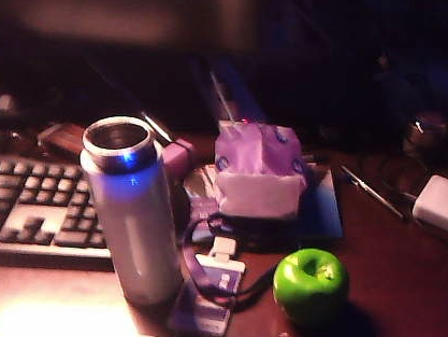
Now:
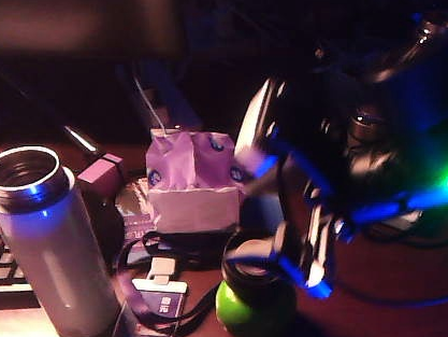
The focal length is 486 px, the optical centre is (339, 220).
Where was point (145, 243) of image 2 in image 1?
[209, 223]
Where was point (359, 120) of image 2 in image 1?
[417, 124]
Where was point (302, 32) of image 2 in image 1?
[365, 42]
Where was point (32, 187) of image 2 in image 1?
[126, 152]
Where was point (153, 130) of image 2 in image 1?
[221, 122]
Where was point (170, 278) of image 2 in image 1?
[230, 257]
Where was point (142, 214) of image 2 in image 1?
[207, 197]
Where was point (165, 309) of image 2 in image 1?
[225, 285]
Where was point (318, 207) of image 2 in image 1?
moved
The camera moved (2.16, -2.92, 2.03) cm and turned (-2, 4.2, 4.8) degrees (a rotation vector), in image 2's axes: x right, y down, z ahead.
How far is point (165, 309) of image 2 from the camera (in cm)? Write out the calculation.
Same point in image 1: (225, 285)
Lens distortion: small
Without the rotation = (225, 285) rotated by (2, -4.2, -4.8) degrees = (193, 280)
Shift in y = 280 - 309 = -29 px
Pixels from centre = 280 - 220 = 60 px
Depth = (focal length * move down - pixels from centre * move ahead) / shift = (486 * (-2.92) - 60 * 2.03) / (-29) = (-1419.12 - 121.8) / (-29) = -1540.92 / (-29) = 53.1 cm
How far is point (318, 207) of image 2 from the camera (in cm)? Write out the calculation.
Same point in image 1: it moved, so can't triangulate
Depth by eye ≈ 37.9 cm
